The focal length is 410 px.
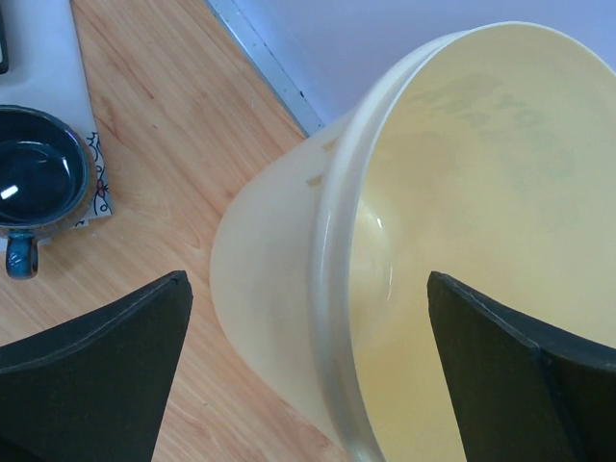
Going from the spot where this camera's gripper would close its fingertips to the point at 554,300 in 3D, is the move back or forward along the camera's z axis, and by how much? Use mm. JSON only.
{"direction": "forward", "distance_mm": 128}

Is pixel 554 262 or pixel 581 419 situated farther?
pixel 554 262

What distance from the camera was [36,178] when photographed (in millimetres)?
289

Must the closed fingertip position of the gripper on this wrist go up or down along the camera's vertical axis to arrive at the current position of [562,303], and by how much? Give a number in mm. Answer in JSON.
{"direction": "down", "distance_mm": 32}

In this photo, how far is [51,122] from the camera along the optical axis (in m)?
0.252

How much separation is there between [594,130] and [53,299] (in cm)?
37.4

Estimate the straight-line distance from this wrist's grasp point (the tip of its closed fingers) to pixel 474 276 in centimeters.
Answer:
21.1

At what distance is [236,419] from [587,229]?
308 mm

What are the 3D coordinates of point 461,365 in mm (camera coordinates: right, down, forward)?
(42, 37, 113)

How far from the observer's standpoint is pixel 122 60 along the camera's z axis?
1.085 ft

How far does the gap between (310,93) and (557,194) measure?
23.7 cm

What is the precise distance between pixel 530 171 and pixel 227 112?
0.818 ft

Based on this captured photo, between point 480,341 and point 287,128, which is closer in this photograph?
point 480,341

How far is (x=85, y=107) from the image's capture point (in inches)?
12.33

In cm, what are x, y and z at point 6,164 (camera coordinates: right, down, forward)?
(-20.5, -4.5, 27.9)

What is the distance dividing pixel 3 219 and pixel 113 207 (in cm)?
7.0

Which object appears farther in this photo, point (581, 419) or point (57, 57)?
point (57, 57)

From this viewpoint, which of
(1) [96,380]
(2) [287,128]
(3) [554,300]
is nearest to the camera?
(1) [96,380]

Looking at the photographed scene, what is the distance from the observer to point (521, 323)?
9.2cm

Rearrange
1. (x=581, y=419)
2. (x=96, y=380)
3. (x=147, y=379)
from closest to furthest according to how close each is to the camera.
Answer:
(x=581, y=419)
(x=96, y=380)
(x=147, y=379)

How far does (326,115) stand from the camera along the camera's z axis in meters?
0.405

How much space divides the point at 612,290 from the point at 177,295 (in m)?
0.267

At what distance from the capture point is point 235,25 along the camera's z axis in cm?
37.7

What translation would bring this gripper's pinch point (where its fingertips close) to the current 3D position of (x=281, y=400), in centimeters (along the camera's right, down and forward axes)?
(-1.9, 13.7, 22.6)

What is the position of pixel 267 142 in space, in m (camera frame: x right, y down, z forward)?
(-0.038, -0.082, 0.384)

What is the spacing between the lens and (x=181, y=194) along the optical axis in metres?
0.346

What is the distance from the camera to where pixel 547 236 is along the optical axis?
282 millimetres
